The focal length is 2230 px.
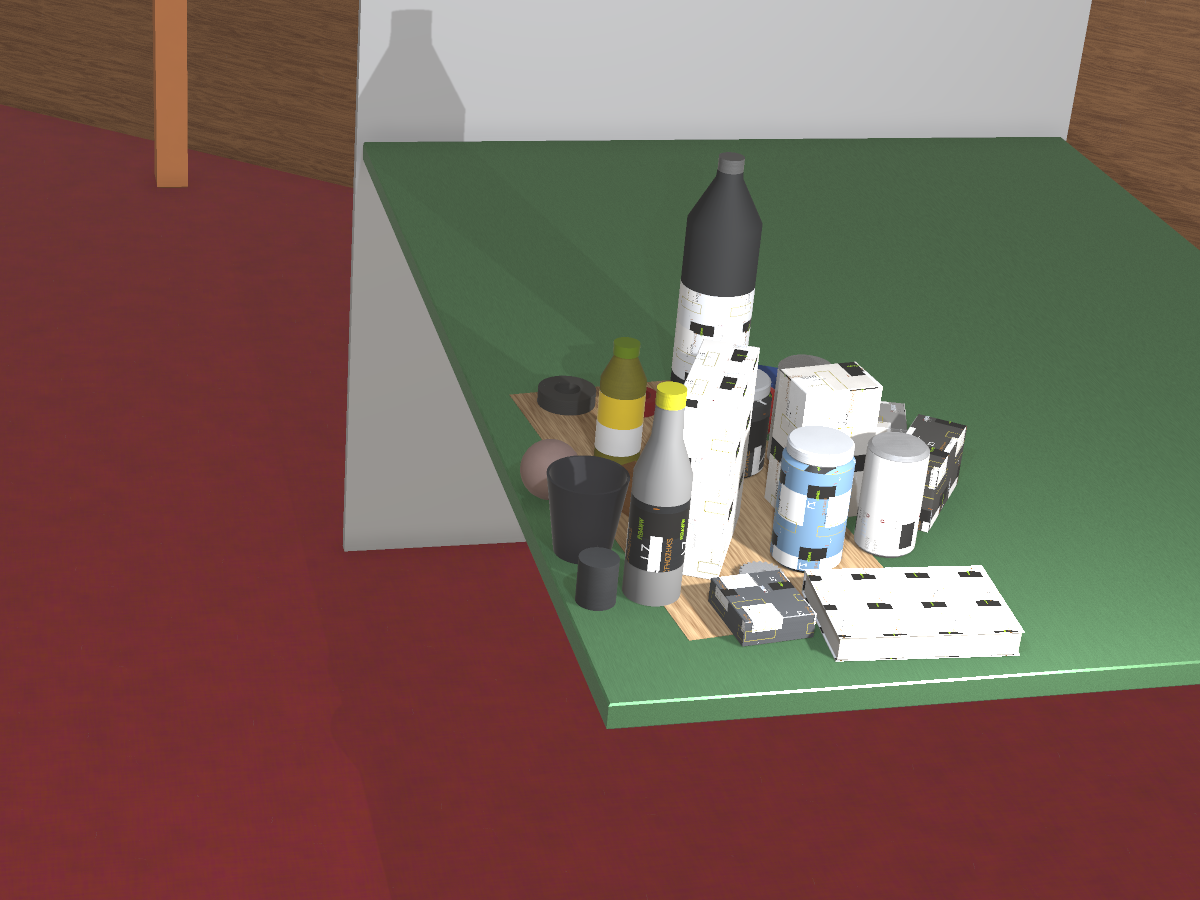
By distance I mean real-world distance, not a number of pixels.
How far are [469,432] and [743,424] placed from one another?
1429mm

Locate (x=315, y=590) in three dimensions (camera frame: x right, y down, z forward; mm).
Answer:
(-462, 228, 3619)

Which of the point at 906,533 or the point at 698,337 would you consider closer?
the point at 906,533

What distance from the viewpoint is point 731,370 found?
2291 millimetres

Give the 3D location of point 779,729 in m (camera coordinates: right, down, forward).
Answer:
(0.271, 0.422, 3.367)

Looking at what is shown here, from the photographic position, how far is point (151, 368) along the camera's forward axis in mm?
4300

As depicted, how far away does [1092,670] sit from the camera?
221.6cm

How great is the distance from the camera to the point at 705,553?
2298 mm

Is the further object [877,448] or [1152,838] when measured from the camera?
[1152,838]

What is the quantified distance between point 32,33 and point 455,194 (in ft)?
8.446

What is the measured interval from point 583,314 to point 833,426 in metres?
0.592

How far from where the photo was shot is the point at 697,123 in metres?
3.531

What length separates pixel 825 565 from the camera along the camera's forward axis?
7.652ft

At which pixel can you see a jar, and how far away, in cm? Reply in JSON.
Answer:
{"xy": [813, 498], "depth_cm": 229.1}

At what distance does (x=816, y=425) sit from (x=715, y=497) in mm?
178

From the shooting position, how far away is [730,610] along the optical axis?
7.277ft

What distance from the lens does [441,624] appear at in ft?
11.669

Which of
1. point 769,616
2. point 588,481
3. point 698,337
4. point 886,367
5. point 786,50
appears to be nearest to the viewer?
point 769,616
